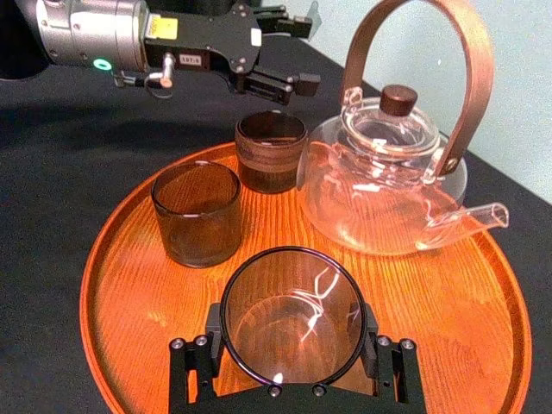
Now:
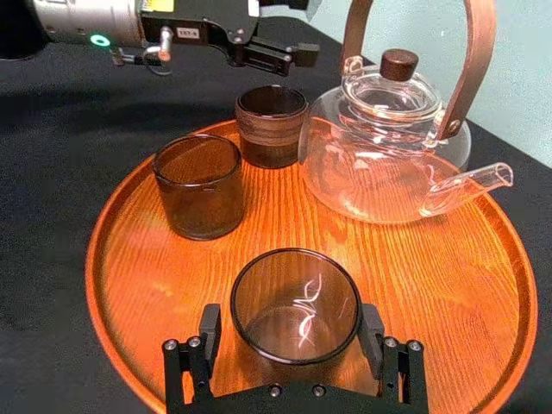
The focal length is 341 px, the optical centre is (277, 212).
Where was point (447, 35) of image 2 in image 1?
[444, 64]
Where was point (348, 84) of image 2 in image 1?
[348, 115]
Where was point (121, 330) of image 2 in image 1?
[112, 363]
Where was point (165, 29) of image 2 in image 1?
[167, 56]
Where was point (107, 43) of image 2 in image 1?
[109, 67]
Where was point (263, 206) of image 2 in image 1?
[260, 232]
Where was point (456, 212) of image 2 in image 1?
[452, 246]
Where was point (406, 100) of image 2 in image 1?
[405, 134]
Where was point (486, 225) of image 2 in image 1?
[481, 258]
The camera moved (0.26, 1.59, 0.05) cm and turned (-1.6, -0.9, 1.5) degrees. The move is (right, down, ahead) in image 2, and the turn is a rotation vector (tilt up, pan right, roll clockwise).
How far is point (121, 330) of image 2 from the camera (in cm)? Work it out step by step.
Same point in image 1: (112, 363)
Lens distortion: small
Corrected for the turn = (112, 363) rotated by (1.6, 0.9, -1.5) degrees = (124, 355)
Shift in y = 355 − 330 = 25 px
Pixels from centre = 355 − 212 = 143 px
Depth = (focal length × move down − pixels from centre × move ahead) / shift = (341 × 1.59 − 143 × 0.05) / 25 = (542.19 − 7.15) / 25 = 535.04 / 25 = 21.4 cm
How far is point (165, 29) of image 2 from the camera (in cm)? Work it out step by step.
Same point in image 1: (167, 56)
Lens distortion: small
Corrected for the turn = (167, 56) rotated by (1.6, 0.9, -1.5) degrees = (167, 48)
Shift in y = 48 − 29 = 19 px
Pixels from centre = 48 − 212 = -164 px
Depth = (focal length × move down − pixels from centre × move ahead) / shift = (341 × 1.59 − (-164) × 0.05) / 19 = (542.19 − (-8.2)) / 19 = 550.39 / 19 = 29.0 cm
